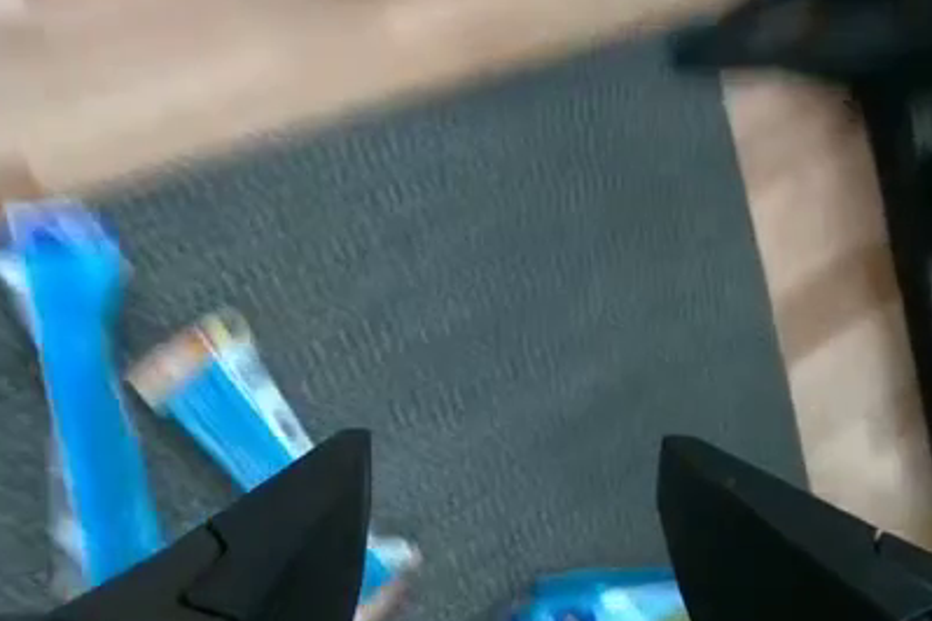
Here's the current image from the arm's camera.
What's the along-axis gap between the gripper tips and the blue bar at [82, 402]? Roughly is fine.

124 millimetres along the approach axis.

can u tell if the blue bar at [82, 402] is left or right of gripper

Left, no doubt.

